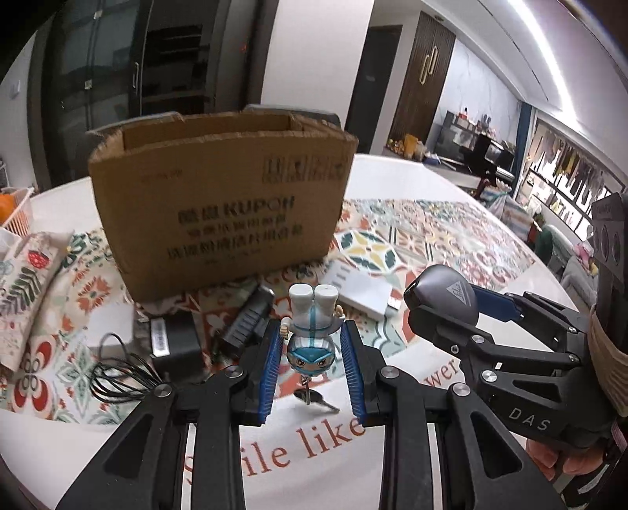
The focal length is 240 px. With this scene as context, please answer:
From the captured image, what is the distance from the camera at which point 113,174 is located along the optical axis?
11.1 cm

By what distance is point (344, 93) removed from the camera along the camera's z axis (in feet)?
4.133

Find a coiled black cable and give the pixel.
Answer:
(117, 376)

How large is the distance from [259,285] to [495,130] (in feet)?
15.430

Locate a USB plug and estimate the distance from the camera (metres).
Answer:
(359,290), 0.249 metres

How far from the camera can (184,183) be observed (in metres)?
0.148

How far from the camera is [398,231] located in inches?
15.36

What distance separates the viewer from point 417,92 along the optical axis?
207.0cm

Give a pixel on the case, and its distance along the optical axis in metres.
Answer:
(441, 294), 0.133 metres

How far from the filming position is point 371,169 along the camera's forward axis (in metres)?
0.613

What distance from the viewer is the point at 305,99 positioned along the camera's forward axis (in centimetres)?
120.9

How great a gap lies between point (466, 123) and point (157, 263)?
3.843m

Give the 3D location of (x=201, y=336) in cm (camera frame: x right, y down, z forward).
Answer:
(-10.0, 6.3, 19.6)

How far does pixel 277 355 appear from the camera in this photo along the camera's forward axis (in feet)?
0.321

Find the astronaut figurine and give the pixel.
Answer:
(311, 329)

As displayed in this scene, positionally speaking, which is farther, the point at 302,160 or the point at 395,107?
the point at 395,107

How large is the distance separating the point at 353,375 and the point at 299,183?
16.5cm

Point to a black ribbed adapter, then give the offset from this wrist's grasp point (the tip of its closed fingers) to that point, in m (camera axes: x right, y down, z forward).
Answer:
(247,321), offset (-0.052, 0.009, 0.057)

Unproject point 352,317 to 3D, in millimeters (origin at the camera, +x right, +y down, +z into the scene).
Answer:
(42, 52, 243)

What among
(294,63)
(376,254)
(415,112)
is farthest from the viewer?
(415,112)

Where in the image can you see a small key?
[314,399]

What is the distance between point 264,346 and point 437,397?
2.69 inches

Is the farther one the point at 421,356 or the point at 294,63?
the point at 294,63
